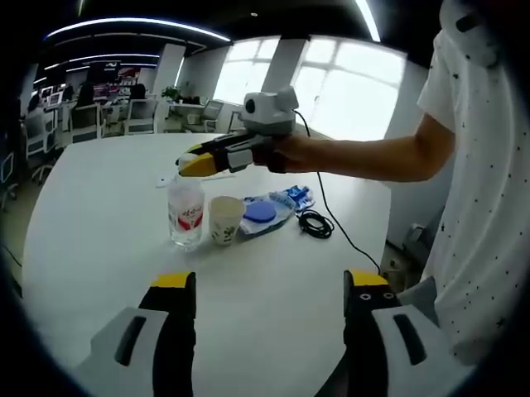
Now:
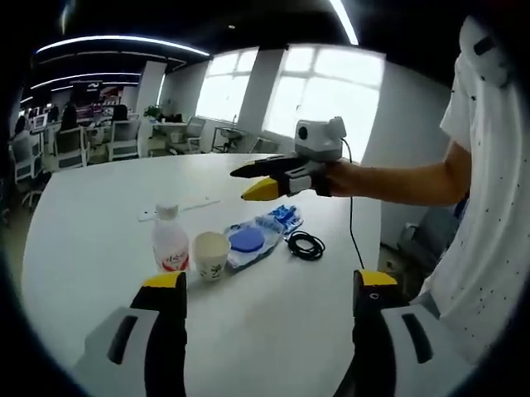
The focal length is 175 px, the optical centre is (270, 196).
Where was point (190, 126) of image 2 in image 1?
[207, 109]
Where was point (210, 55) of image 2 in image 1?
[231, 40]
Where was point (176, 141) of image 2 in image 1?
[193, 123]
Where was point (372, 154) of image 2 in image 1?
hidden
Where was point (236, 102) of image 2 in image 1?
[255, 88]
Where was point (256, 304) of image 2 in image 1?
[264, 271]
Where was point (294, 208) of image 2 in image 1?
[306, 189]
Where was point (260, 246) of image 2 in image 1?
[272, 218]
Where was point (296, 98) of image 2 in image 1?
[316, 89]
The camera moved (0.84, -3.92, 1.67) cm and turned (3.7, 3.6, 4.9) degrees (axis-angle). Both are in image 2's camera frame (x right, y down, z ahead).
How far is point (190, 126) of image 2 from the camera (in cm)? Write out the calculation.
Same point in image 1: (207, 109)
Lens distortion: too large to triangulate
Depth by eye ≈ 286.1 cm
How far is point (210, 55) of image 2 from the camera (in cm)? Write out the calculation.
Same point in image 1: (231, 40)
Lens distortion: too large to triangulate
Depth by eye ≈ 327.2 cm
